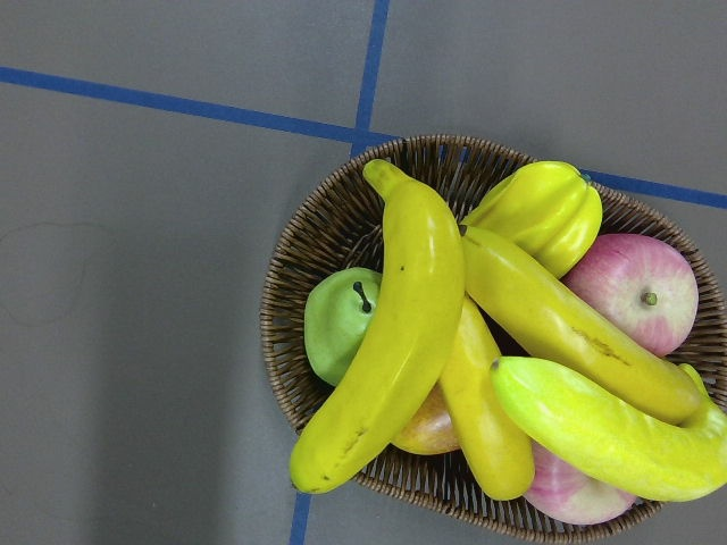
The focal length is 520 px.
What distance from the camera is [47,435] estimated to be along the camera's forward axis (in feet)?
1.142

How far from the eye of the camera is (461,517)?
0.318 metres

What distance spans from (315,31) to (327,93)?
0.044m

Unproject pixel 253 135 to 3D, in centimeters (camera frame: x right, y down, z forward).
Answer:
(-7.6, -9.3, 36.0)

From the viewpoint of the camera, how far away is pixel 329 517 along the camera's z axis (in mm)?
363

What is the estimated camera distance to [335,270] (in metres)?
0.359

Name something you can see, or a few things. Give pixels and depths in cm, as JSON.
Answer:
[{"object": "bananas", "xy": [392, 341], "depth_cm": 25.3}, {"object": "basket", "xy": [299, 243], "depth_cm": 32.8}]

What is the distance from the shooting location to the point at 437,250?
25.3 cm

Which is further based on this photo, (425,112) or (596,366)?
(425,112)

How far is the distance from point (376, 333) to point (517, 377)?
0.229ft

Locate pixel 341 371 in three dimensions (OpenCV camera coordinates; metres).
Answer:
(-0.013, 0.058, 0.302)

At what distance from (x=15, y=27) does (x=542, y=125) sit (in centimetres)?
36.6

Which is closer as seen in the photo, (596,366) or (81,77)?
(596,366)

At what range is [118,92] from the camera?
1.155 ft

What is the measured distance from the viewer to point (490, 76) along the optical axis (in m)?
0.373

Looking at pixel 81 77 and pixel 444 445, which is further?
pixel 81 77

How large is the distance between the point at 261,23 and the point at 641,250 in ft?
0.936

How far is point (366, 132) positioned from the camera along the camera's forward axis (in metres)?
0.366
